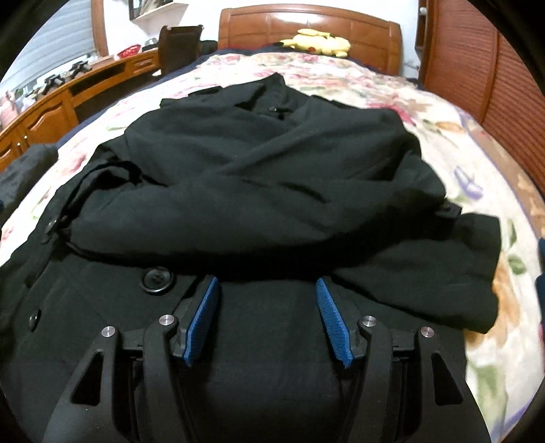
Need the closer of the spot at <135, 227> and the spot at <375, 101> to the camera.
A: the spot at <135, 227>
B: the spot at <375, 101>
-> A
Need the closer of the spot at <279, 400> and the spot at <174, 293> to the camera.
A: the spot at <174, 293>
B: the spot at <279, 400>
-> B
Need the closer of the spot at <382, 367> and the spot at <433, 209> to the camera.
A: the spot at <382, 367>
B: the spot at <433, 209>
-> A
Checking: how far is the spot at <174, 370> from my camera right now?
A: 1 centimetre
B: 10 centimetres
C: 3 centimetres
D: 5 centimetres
-> D
